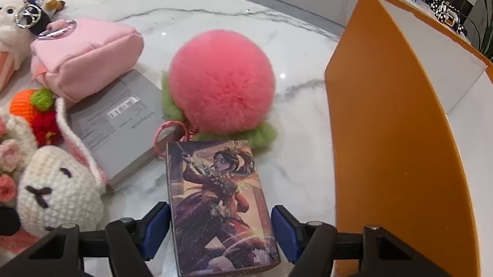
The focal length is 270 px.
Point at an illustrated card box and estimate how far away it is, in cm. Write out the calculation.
Position in the image: (221, 209)
Edges: (172, 213), (266, 203)
Size in pixels = √((266 − 172)² + (213 − 203)²) = 95 px
Actual size ≈ 4.9 cm
Depth = focal length × actual size ÷ size in pixels = 270 × 4.9 ÷ 95 = 13.9 cm
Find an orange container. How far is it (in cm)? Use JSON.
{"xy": [401, 156], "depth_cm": 12.6}
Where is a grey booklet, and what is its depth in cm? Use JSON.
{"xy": [119, 127], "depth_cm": 19.1}
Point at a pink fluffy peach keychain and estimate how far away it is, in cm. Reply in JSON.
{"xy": [223, 85], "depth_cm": 16.1}
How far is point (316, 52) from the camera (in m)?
0.308
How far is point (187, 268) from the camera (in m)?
0.114
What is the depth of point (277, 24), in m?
0.333
